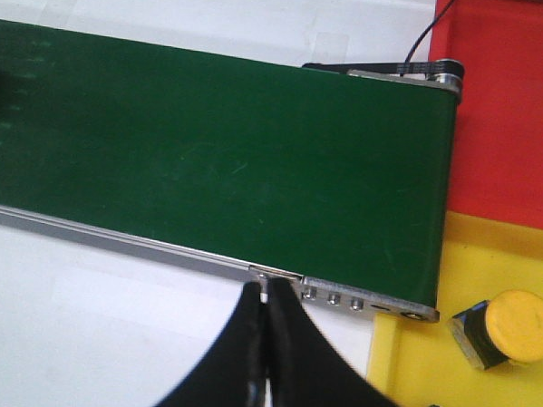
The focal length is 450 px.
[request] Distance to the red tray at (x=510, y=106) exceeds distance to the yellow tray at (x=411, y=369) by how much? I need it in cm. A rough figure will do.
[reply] The red tray at (x=510, y=106) is 7 centimeters farther back.
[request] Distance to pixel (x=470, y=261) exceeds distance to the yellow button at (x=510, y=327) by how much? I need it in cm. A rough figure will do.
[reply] Pixel (x=470, y=261) is 9 centimeters farther back.
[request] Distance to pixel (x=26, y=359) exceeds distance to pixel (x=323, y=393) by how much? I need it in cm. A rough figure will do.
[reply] Pixel (x=26, y=359) is 26 centimeters farther back.
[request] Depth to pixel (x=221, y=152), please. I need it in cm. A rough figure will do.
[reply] The depth is 30 centimeters.
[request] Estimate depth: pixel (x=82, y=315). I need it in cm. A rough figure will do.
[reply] Roughly 33 centimeters from the viewpoint.
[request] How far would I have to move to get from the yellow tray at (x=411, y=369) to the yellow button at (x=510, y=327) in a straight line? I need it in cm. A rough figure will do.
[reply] I'd say 9 centimeters.
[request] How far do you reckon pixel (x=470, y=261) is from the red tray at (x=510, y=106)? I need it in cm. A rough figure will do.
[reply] About 14 centimeters apart.
